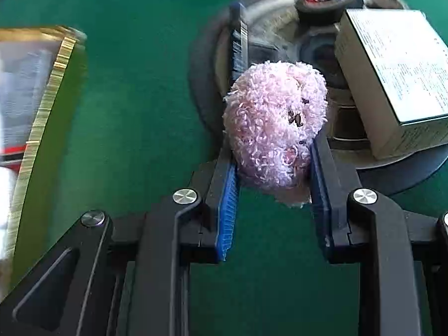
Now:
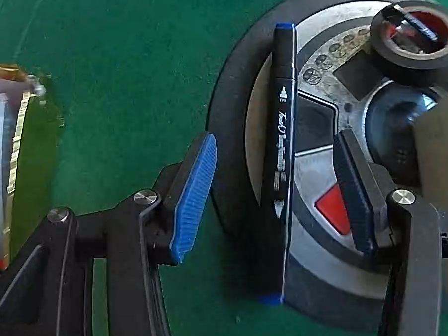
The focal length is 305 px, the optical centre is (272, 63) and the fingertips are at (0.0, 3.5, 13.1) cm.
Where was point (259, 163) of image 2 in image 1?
[225, 83]
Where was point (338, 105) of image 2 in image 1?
[278, 47]
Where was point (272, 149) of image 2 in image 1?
[233, 72]
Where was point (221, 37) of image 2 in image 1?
[194, 24]
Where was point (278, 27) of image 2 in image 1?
[231, 8]
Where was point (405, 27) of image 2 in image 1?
out of view
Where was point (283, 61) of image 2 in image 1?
[235, 25]
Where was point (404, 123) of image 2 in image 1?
[329, 54]
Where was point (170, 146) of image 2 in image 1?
[162, 84]
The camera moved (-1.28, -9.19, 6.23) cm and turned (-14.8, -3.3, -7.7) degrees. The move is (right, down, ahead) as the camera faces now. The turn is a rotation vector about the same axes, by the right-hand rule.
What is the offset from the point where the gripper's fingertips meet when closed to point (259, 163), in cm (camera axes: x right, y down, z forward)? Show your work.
Same point in image 1: (225, 83)
Lens distortion: small
Without the rotation = (225, 83) rotated by (14.8, 3.3, 7.7) degrees = (245, -2)
Shift in y = -2 − 163 = -165 px
Pixels from centre = -2 − 63 = -65 px
Depth = (focal length × move down − pixels from centre × move ahead) / shift = (305 × (-9.19) − (-65) × 6.23) / (-165) = (-2802.95 − (-404.95)) / (-165) = -2398 / (-165) = 14.5 cm
Right of the camera ≈ -0.7 cm
Down from the camera ≈ 4.9 cm
Offset = (right, down, depth) − fingertips = (-0.7, 4.9, 14.5) − (0.0, 3.5, 13.1) = (-0.7, 1.4, 1.4) cm
Is that point where the fingertips would close? maybe
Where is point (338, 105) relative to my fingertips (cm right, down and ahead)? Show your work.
Same point in image 1: (278, 47)
Lens distortion: small
Without the rotation = (278, 47) rotated by (14.8, 3.3, 7.7) degrees = (304, -33)
Shift in y = -33 − 105 = -138 px
Pixels from centre = -33 − 63 = -96 px
Depth = (focal length × move down − pixels from centre × move ahead) / shift = (305 × (-9.19) − (-96) × 6.23) / (-138) = (-2802.95 − (-598.08)) / (-138) = -2204.87 / (-138) = 16.0 cm
Right of the camera = (x − centre x) × depth / focal length = (338 − 272) × 16.0 / 305 = 3.5 cm
Down from the camera = (y − centre y) × depth / focal length = (105 − 63) × 16.0 / 305 = 2.2 cm
Offset = (right, down, depth) − fingertips = (3.5, 2.2, 16.0) − (0.0, 3.5, 13.1) = (3.5, -1.3, 2.9) cm
Is that point where the fingertips would close? no
